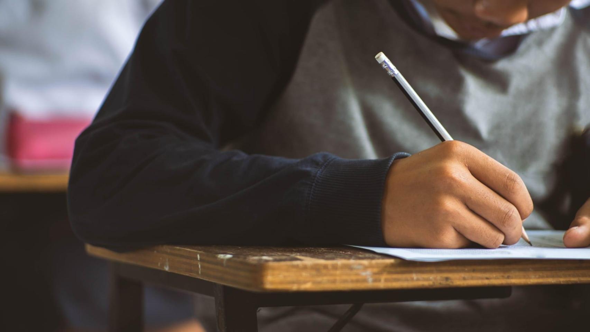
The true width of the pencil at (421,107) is 7 mm.
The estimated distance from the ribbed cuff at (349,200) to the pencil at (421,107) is 89 mm.
